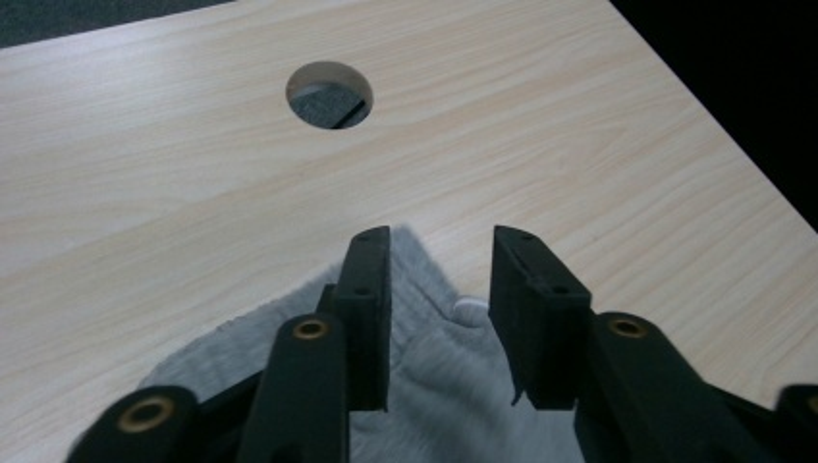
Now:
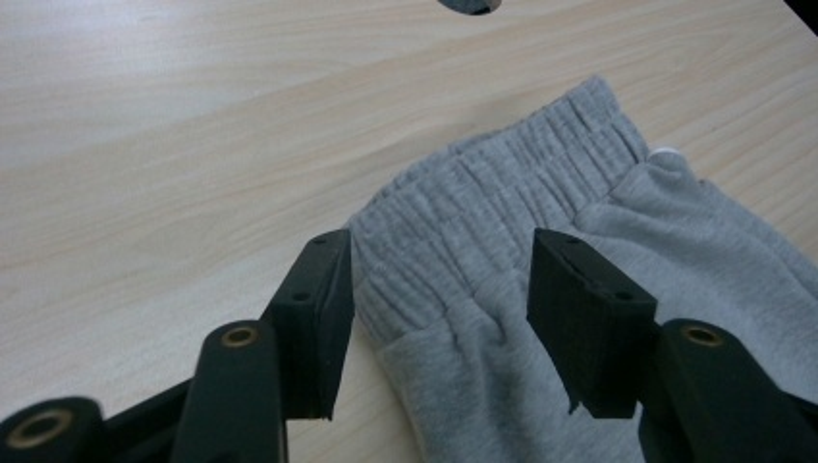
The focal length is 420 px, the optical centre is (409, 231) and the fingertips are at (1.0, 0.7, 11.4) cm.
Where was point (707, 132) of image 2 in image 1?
[587, 243]
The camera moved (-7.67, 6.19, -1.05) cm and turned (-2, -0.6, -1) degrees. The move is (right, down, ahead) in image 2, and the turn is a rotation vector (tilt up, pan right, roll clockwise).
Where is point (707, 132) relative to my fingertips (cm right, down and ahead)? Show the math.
Match in image 1: (587, 243)
Lens distortion: small
With the camera's turn undone = (587, 243) rotated by (2, 0.6, 1) degrees = (592, 232)
Shift in x = 592 − 707 = -115 px
Pixels from centre = 592 − 409 = 183 px
Depth = (focal length × move right − pixels from centre × move ahead) ÷ shift = (420 × (-7.67) − 183 × (-1.05)) ÷ (-115) = (-3221.4 − (-192.15)) ÷ (-115) = -3029.25 ÷ (-115) = 26.3 cm
Right of the camera ≈ 18.9 cm
Down from the camera ≈ -6.3 cm
From the fingertips = (right, down, depth) − fingertips = (18.9, -6.3, 26.3) − (1.0, 0.7, 11.4) = (17.9, -7.0, 14.9) cm
Between the fingers? no
